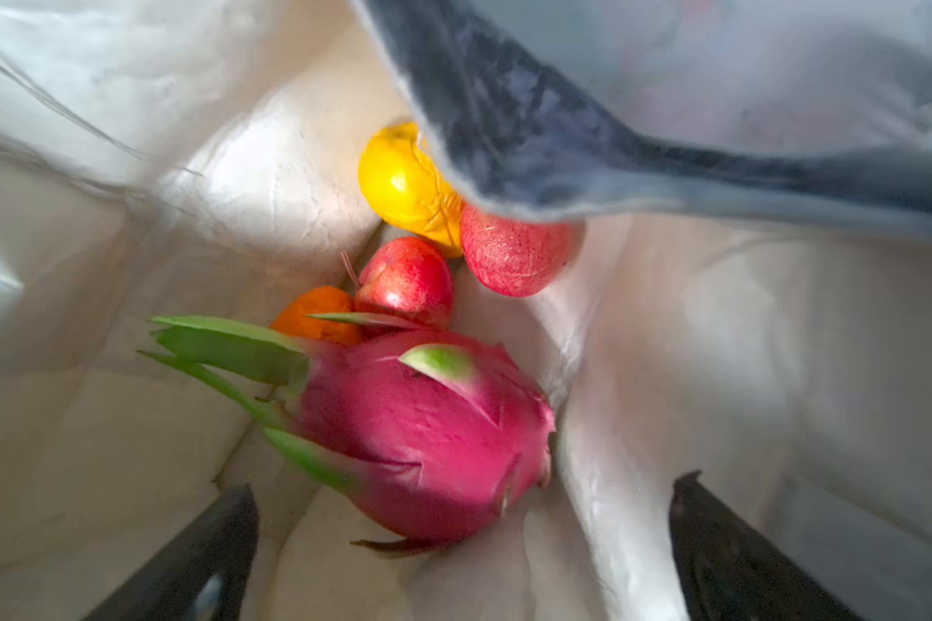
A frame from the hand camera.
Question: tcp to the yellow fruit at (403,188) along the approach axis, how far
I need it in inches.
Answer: 5.9 inches

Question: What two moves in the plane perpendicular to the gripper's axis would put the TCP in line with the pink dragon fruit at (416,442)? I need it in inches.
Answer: Left: 0.5 inches; down: 1.6 inches

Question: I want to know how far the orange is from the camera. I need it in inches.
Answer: 8.8 inches

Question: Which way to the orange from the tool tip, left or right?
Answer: Left

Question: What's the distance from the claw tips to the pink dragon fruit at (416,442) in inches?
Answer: 2.6 inches

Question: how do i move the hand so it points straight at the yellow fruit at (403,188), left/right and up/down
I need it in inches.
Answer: Left: 0.9 inches; up: 0.8 inches

